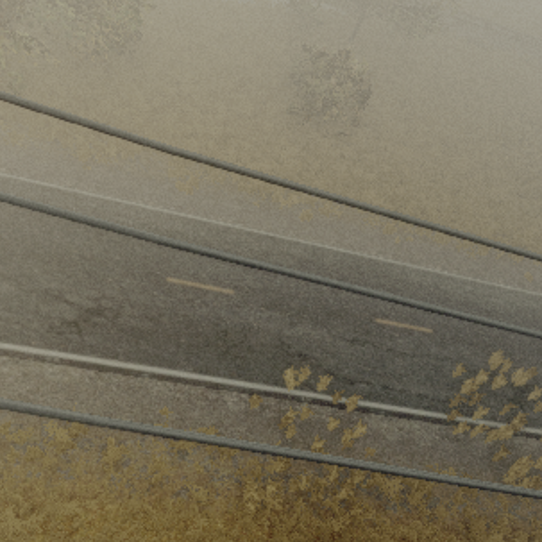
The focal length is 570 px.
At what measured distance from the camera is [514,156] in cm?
3387

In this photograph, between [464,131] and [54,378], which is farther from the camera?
[464,131]

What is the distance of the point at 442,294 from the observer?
887 inches

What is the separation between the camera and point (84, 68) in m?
27.6

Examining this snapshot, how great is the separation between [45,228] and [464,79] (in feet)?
98.9

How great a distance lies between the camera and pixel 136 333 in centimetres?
1711

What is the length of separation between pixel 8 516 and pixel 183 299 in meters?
8.25

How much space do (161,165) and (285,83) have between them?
10397mm

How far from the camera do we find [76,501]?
43.8ft

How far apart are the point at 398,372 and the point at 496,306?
6600 mm

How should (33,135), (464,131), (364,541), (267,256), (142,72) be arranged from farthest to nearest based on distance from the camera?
(464,131), (142,72), (33,135), (267,256), (364,541)

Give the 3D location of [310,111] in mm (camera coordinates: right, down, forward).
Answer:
(1869, -7155, 28187)

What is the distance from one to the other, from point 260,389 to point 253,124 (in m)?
15.3

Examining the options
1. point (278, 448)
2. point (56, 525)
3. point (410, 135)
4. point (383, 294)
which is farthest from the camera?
point (410, 135)

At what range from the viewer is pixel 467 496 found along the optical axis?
16188 millimetres

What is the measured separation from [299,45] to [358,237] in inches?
639

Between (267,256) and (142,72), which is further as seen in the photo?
(142,72)

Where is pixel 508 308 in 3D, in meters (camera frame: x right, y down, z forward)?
(9.65, 1.62, 23.02)

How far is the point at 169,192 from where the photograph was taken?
2280 cm

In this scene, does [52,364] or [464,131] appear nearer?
[52,364]

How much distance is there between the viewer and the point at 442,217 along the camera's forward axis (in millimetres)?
26881
